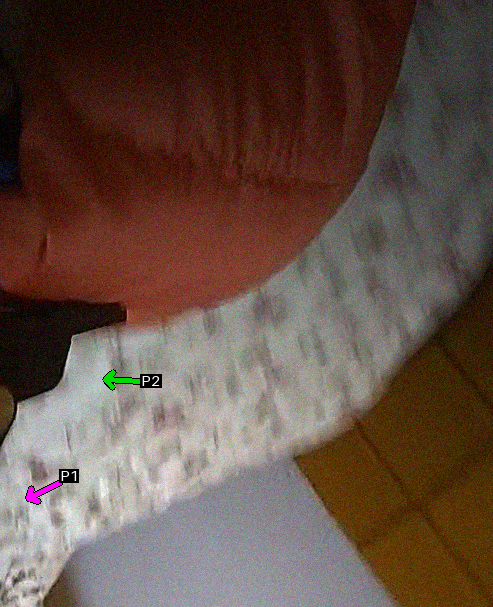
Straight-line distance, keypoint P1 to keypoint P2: 6.0 in.
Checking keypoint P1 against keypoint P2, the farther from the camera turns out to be keypoint P1.
